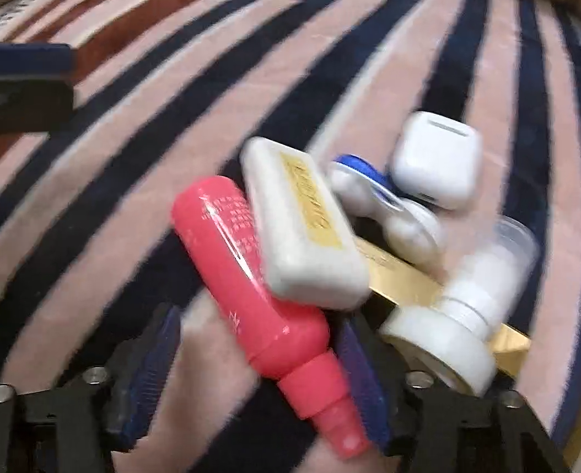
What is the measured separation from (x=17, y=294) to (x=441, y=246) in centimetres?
21.4

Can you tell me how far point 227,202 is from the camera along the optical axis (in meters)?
0.132

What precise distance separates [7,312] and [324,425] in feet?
0.568

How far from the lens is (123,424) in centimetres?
6.1

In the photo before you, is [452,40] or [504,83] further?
[452,40]

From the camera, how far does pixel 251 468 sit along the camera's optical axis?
105 millimetres

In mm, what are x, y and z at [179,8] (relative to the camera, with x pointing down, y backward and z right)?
(-234, -276, -107)

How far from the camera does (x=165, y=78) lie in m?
0.215

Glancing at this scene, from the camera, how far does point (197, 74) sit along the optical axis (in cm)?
21.3

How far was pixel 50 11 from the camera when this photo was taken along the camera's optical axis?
34.1cm

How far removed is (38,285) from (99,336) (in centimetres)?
5.3

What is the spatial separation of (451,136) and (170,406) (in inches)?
7.10

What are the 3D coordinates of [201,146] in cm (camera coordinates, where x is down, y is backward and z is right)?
(-5.0, -18.0, -4.9)

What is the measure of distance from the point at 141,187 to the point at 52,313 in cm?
8.4

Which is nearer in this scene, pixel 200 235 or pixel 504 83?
pixel 200 235

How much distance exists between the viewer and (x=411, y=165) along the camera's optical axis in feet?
0.501

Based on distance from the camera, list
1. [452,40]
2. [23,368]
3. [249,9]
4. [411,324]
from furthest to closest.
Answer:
1. [249,9]
2. [452,40]
3. [23,368]
4. [411,324]

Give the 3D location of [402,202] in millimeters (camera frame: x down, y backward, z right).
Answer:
(-13, -131, 45)

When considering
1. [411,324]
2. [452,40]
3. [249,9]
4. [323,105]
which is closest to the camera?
[411,324]

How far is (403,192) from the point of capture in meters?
0.159

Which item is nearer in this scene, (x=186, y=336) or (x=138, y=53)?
(x=186, y=336)

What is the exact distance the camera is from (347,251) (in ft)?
0.381

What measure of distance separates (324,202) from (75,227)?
0.135 metres
